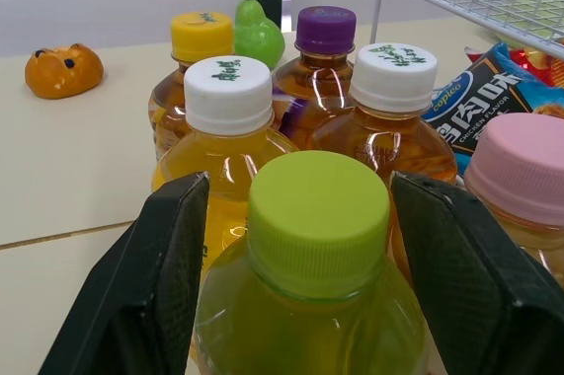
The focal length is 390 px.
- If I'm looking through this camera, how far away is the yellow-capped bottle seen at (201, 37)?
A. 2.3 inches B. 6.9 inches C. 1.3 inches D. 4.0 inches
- B. 6.9 inches
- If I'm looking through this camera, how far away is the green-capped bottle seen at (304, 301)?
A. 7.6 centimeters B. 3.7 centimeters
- A. 7.6 centimeters
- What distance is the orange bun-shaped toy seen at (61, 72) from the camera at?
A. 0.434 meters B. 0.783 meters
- A. 0.434 meters
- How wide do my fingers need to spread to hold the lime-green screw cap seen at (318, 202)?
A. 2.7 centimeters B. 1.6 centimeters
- A. 2.7 centimeters
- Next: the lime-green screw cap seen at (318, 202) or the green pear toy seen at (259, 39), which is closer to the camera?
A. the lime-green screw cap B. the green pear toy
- A. the lime-green screw cap
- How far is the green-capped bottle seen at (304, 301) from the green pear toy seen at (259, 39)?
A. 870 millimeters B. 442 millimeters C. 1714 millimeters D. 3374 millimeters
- B. 442 millimeters
